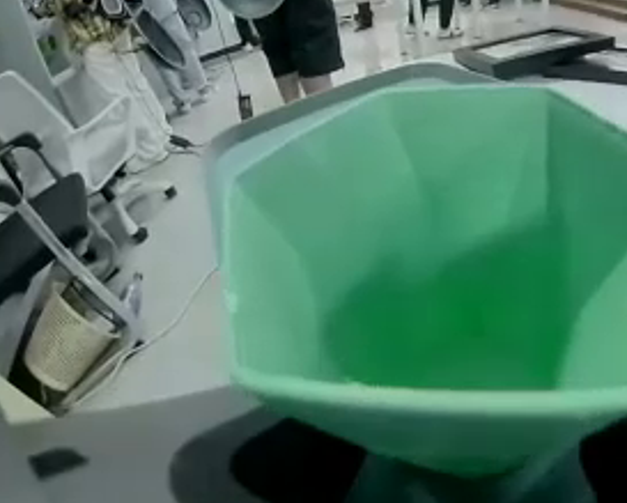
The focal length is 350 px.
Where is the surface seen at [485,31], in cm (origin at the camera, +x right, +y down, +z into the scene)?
(139.1, -196.3, 241.6)

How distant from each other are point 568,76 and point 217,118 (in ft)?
7.93

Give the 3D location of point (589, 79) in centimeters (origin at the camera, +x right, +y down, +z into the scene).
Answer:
(25.1, -16.3, 23.0)

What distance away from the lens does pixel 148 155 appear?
1920mm

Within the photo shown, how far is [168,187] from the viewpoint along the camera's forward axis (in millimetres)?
1724

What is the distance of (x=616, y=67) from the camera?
0.706ft

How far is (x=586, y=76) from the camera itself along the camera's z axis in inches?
9.06

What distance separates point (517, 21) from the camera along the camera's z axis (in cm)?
242.6

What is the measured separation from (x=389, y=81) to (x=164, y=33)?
2566mm

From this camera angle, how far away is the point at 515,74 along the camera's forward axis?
0.26 metres

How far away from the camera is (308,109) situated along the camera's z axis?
1.043ft

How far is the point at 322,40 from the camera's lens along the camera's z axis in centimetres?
124.8

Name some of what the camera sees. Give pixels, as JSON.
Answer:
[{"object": "cup", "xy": [455, 265]}]
